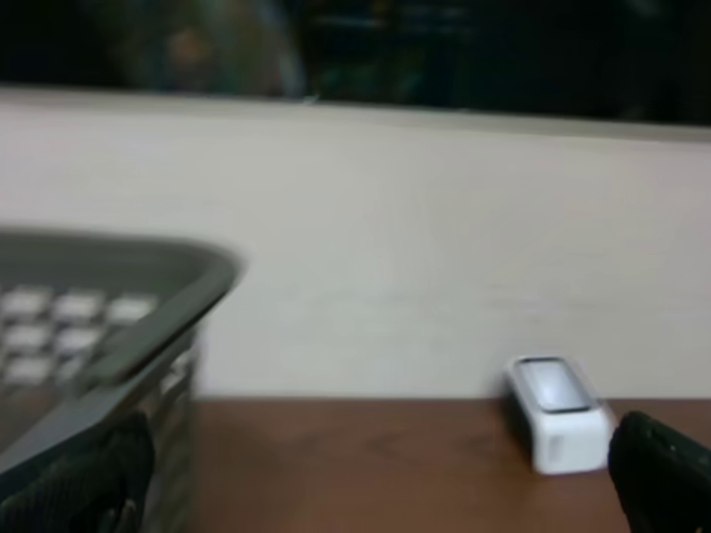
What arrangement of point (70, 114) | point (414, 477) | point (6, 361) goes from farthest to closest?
point (70, 114)
point (414, 477)
point (6, 361)

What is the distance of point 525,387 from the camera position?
55.6 centimetres

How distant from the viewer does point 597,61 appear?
590 millimetres

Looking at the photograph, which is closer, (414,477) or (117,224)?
(414,477)

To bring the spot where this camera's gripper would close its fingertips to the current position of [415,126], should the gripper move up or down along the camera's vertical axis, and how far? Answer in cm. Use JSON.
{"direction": "up", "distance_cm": 20.3}

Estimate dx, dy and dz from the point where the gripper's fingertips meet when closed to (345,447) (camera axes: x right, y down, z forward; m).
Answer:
(-0.014, 0.176, 0.460)

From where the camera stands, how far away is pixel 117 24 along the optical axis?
60.8 cm

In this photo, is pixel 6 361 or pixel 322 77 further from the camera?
pixel 322 77

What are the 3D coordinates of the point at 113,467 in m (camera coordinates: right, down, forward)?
(-0.044, 0.037, 0.089)

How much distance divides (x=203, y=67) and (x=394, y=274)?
1.179 feet

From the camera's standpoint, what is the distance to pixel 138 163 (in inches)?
23.49

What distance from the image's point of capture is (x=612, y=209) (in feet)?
1.968

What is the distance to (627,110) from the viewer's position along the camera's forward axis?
60.1 centimetres

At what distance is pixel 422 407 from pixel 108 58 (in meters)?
0.606

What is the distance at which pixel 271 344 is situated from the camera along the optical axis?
65.2cm

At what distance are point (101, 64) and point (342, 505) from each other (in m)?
0.598

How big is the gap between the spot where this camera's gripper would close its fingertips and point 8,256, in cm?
31.9

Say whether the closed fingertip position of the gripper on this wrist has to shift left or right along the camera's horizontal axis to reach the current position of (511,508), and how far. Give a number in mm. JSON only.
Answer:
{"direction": "right", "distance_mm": 153}

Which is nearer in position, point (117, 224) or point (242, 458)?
point (242, 458)

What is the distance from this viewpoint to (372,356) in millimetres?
655

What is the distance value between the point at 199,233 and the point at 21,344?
0.999ft

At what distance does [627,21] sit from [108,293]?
64.8 centimetres

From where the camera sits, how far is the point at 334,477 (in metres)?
0.509

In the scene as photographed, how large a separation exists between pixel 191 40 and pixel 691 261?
2.331 ft

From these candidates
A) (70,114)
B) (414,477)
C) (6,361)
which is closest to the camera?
(6,361)

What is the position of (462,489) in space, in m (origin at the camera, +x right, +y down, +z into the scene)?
(0.113, 0.234, 0.496)

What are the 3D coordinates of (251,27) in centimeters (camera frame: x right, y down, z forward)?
(-13.0, -29.9, 60.5)
